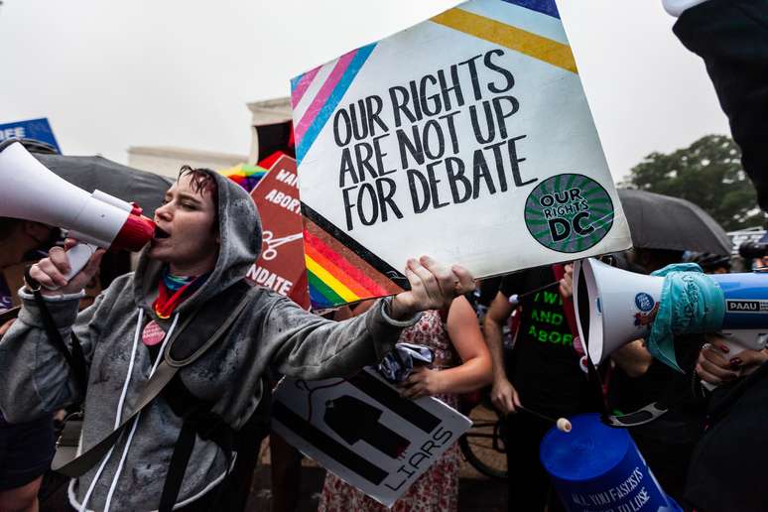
Who's farther from the camera here, point (475,193) or the red sign with white text near (281,234)?
Answer:
the red sign with white text near (281,234)
Who's farther from the camera here, the black t-shirt with text near (545,347) or the cardboard sign near (365,431)?
Answer:
the black t-shirt with text
Who's farther from the camera here, the blue plastic barrel near (600,469) or the black umbrella near (110,179)?
Answer:
the black umbrella
